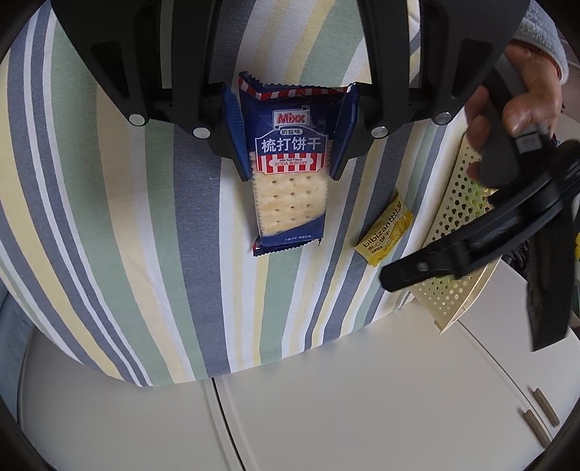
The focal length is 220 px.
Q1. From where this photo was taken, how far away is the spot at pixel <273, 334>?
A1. 24.3 centimeters

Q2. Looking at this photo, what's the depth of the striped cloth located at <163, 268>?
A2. 15.1 centimeters

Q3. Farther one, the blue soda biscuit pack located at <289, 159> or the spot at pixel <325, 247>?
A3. the spot at pixel <325, 247>

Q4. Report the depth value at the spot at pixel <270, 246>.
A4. 15.7 centimeters

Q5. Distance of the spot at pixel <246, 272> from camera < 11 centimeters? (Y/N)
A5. N

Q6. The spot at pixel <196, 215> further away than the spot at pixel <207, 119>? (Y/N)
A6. Y

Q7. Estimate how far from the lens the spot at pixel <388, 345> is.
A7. 30.3 centimeters

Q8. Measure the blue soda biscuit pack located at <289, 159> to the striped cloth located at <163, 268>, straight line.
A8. 12.4 centimeters

